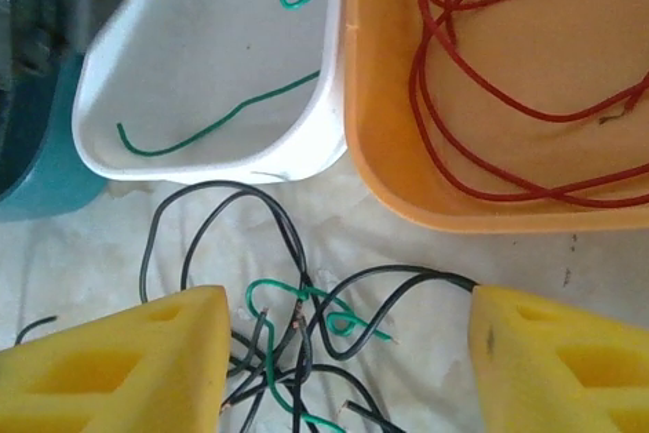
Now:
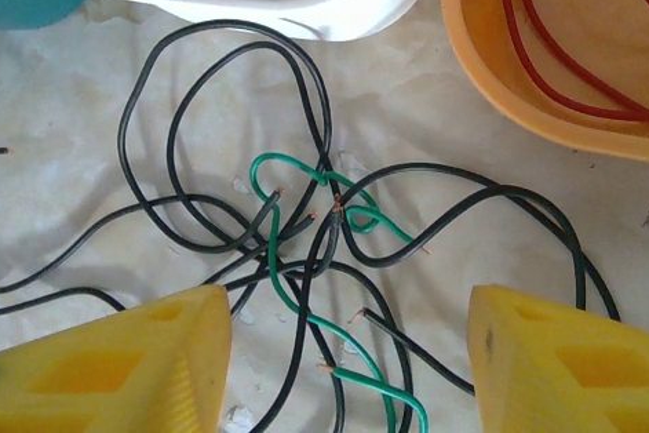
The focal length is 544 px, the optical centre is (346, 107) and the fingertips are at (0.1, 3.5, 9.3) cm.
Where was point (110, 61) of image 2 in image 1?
[132, 227]
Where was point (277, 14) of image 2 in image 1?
[248, 168]
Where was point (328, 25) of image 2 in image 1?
[285, 170]
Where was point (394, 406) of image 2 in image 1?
out of view
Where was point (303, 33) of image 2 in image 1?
[271, 179]
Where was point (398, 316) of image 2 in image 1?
[383, 406]
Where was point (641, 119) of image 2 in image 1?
[540, 197]
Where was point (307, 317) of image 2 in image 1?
[304, 416]
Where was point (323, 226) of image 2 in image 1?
[307, 333]
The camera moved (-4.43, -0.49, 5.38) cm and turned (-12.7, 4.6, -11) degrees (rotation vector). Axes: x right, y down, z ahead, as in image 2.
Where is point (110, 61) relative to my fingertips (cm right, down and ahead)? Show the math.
Match in image 1: (132, 227)
Lens distortion: small
Corrected for the turn = (132, 227) rotated by (12.7, -4.6, 11) degrees = (76, 59)
Shift in x = 76 - 110 = -34 px
Pixels from centre = 76 - 346 = -270 px
Depth = (focal length * move right - pixels from centre * move ahead) / shift = (544 * (-4.43) - (-270) * 5.38) / (-34) = (-2409.92 - (-1452.6)) / (-34) = -957.32 / (-34) = 28.2 cm
Right of the camera = (x - centre x) * depth / focal length = (110 - 346) * 28.2 / 544 = -12.2 cm
Down from the camera = (y - centre y) * depth / focal length = (61 - 107) * 28.2 / 544 = -2.4 cm
Offset = (right, down, depth) - fingertips = (-12.2, -2.4, 28.2) - (0.1, 3.5, 9.3) = (-12.3, -5.9, 18.9) cm
Between the fingers? no
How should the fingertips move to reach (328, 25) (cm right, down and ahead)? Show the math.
Match in image 1: (285, 170)
Lens distortion: small
Corrected for the turn = (285, 170) rotated by (12.7, -4.6, 11) degrees = (241, 32)
Shift in x = 241 - 328 = -87 px
Pixels from centre = 241 - 346 = -105 px
Depth = (focal length * move right - pixels from centre * move ahead) / shift = (544 * (-4.43) - (-105) * 5.38) / (-87) = (-2409.92 - (-564.9)) / (-87) = -1845.02 / (-87) = 21.2 cm
Right of the camera = (x - centre x) * depth / focal length = (328 - 346) * 21.2 / 544 = -0.7 cm
Down from the camera = (y - centre y) * depth / focal length = (25 - 107) * 21.2 / 544 = -3.2 cm
Offset = (right, down, depth) - fingertips = (-0.7, -3.2, 21.2) - (0.1, 3.5, 9.3) = (-0.8, -6.7, 11.9) cm
Between the fingers? no
